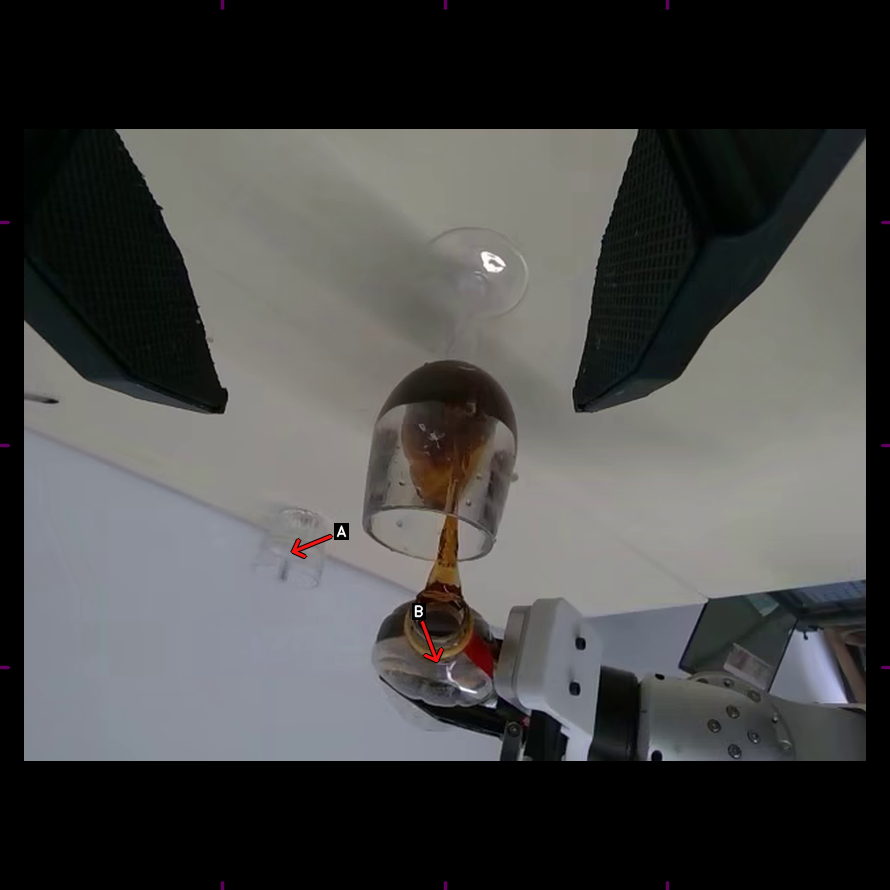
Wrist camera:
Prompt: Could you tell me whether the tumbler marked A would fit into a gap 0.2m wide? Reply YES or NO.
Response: YES.

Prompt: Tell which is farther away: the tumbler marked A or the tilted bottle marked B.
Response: tumbler

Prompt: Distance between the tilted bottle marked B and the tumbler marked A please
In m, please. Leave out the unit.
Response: 0.403

